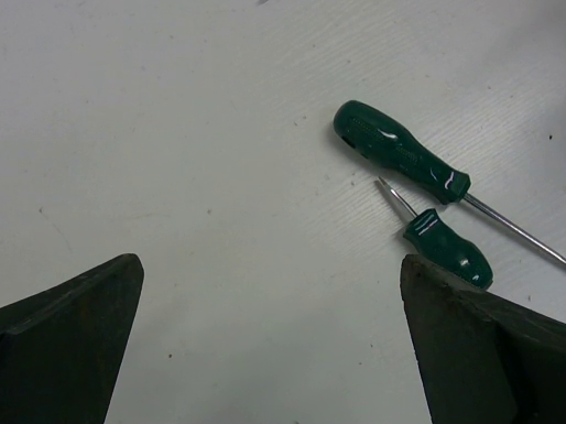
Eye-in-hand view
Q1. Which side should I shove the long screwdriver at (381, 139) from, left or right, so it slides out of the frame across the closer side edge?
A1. left

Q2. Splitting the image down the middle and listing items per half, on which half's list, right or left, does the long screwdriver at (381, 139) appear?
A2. right

